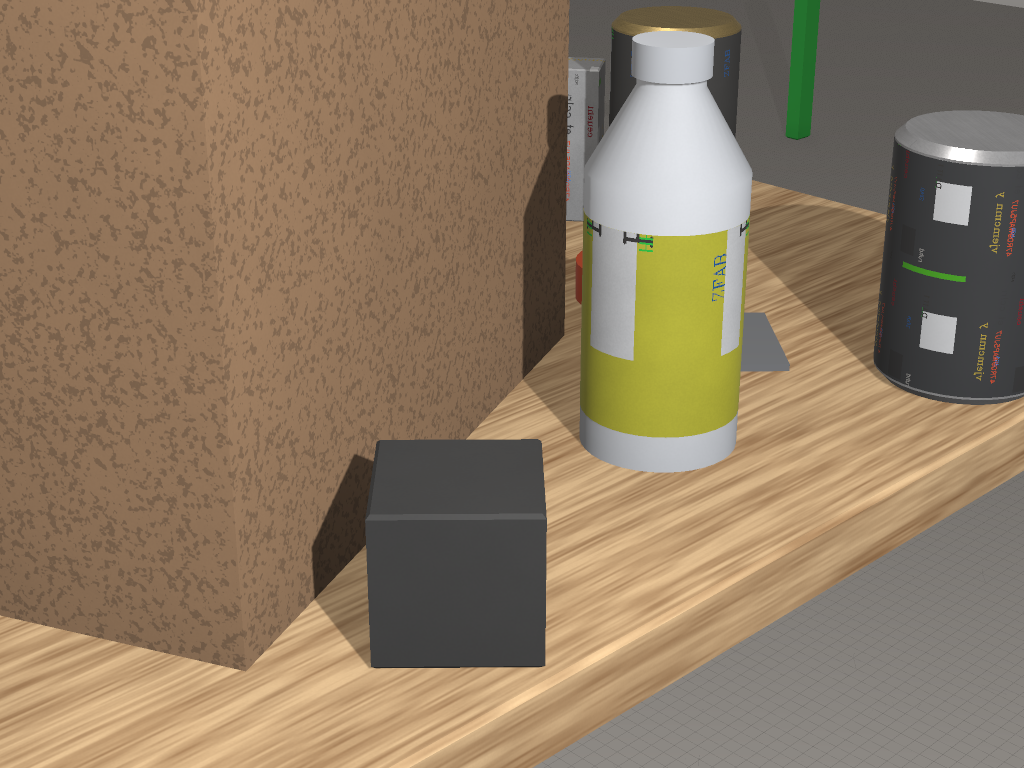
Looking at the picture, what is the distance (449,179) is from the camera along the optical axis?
2.009 feet

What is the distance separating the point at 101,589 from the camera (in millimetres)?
524

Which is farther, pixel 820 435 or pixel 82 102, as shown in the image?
pixel 820 435

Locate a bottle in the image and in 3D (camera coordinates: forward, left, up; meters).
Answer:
(664,268), at (0.607, -0.056, 0.042)

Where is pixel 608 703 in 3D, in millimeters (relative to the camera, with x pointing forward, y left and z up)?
(535, -31, -103)

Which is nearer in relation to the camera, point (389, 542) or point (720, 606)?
point (389, 542)

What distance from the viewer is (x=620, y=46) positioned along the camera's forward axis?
2.732 ft

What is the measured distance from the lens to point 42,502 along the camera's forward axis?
51.9cm

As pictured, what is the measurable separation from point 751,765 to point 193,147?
1.282 metres

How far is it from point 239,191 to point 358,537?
0.159 meters

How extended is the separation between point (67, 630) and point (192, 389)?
10.9 cm

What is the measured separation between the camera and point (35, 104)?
1.518 ft

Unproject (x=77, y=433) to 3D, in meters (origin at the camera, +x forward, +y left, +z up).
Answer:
(0.503, 0.132, -0.015)

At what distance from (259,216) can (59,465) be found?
0.339 ft

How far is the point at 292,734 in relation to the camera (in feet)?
1.589

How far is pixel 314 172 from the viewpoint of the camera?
50.9cm

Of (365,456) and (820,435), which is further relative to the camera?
(820,435)

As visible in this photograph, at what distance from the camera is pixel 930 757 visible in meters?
1.624
